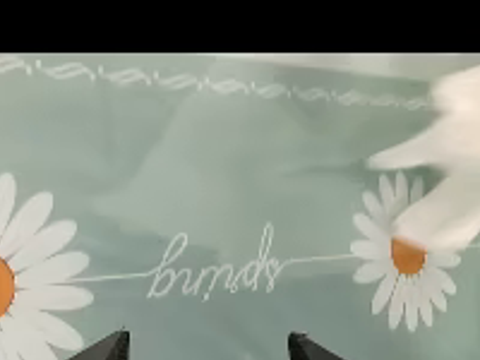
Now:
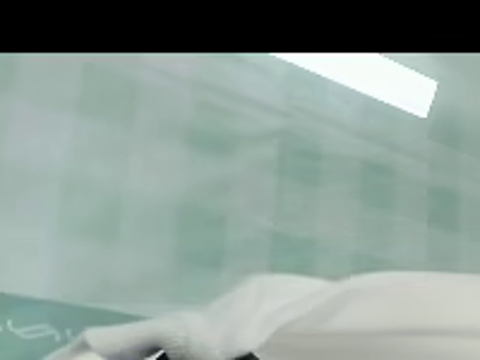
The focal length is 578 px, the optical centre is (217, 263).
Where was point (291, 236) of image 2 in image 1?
out of view
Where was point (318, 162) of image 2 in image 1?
out of view
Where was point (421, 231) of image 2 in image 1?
out of view
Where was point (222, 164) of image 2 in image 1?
out of view
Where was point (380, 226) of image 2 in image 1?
out of view
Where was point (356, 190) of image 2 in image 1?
out of view
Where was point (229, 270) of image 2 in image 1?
out of view
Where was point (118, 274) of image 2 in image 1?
out of view
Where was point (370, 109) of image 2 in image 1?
out of view
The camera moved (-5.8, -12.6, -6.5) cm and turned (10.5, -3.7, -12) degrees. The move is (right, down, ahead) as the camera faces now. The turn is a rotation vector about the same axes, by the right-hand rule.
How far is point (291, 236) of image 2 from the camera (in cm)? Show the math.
Same point in image 1: out of view, so can't triangulate
Estimated depth ≈ 43.1 cm
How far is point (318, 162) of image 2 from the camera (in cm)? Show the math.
Same point in image 1: out of view, so can't triangulate
Estimated depth ≈ 45.2 cm
